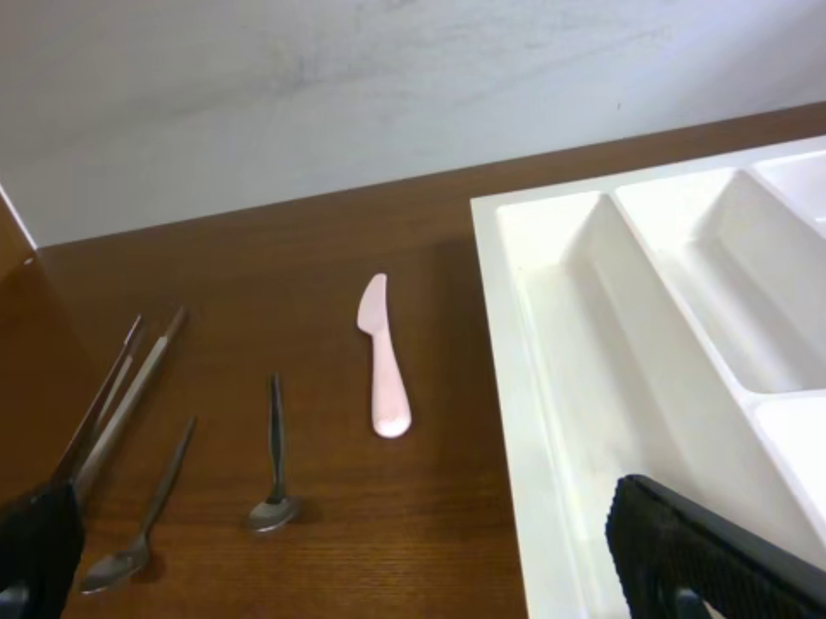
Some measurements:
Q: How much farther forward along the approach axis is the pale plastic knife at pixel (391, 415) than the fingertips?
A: 18.9 centimeters
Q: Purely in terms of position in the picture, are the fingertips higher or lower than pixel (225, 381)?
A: lower
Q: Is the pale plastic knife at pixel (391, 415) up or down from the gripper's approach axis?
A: down
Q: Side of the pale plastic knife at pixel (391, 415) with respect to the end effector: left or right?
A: right
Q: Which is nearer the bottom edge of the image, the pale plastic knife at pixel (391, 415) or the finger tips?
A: the finger tips
